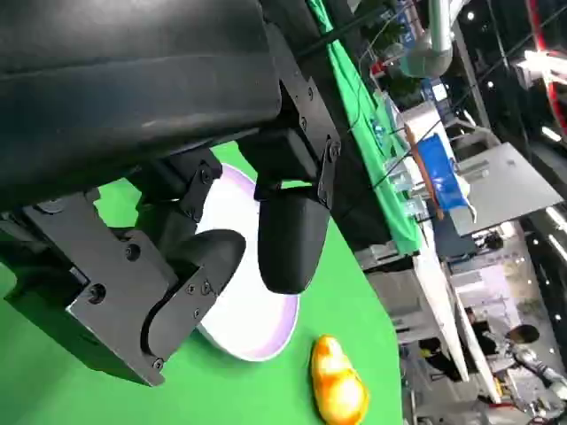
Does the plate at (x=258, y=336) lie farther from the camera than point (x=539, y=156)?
no
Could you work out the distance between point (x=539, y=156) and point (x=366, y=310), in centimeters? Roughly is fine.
around 528 centimeters
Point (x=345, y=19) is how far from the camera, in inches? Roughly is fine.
around 43 inches
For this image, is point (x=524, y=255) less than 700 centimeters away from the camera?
yes
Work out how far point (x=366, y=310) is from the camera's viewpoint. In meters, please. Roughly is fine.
around 0.68 meters
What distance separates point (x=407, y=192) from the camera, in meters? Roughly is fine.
around 1.07 meters
